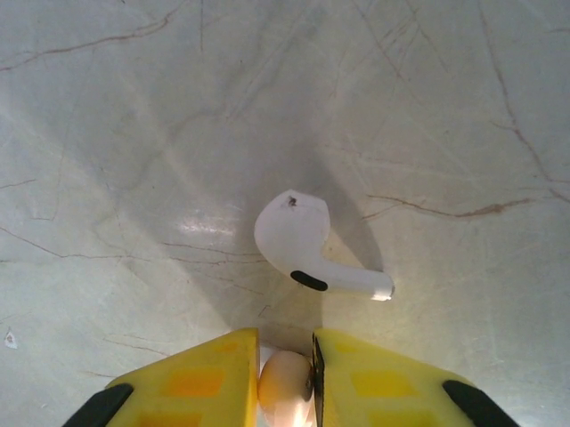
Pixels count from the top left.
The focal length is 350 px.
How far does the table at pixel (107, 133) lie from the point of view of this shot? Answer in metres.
0.081m
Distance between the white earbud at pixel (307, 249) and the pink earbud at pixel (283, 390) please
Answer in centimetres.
4.3cm
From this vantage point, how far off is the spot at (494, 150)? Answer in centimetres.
6.3cm
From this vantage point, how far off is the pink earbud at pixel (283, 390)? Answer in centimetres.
8.8cm
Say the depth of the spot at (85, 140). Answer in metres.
0.083m
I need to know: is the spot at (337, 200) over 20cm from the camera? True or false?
false
